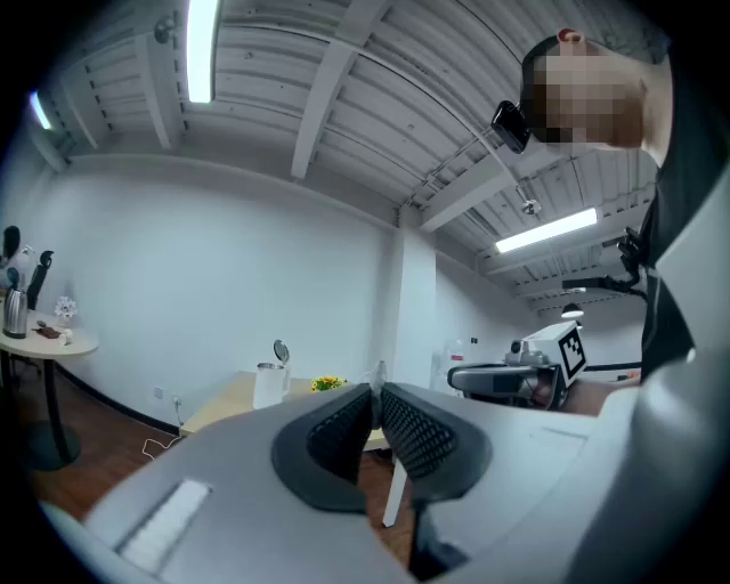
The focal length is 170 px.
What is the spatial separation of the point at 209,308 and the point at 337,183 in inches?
76.45

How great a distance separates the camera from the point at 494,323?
2.865 meters

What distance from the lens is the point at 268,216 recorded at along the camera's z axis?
1584mm

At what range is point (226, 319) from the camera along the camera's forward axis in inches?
50.07

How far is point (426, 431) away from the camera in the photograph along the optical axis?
62 mm

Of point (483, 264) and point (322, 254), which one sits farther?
point (483, 264)

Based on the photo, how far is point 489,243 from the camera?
2546 millimetres

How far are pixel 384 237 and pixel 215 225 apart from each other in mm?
1934

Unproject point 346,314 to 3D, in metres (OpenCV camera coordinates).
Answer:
(-0.212, 0.212, 1.737)

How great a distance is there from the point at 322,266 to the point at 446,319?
1832 mm

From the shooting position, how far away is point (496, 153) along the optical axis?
38.37 inches

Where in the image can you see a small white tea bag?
(376, 373)

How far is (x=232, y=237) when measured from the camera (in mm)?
1397

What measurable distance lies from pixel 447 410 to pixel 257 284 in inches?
68.55

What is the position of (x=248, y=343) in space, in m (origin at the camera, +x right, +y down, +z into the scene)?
(-1.049, 0.446, 1.312)

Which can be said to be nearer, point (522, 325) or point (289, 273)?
point (289, 273)

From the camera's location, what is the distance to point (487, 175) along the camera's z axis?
1292 millimetres

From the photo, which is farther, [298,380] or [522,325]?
[522,325]
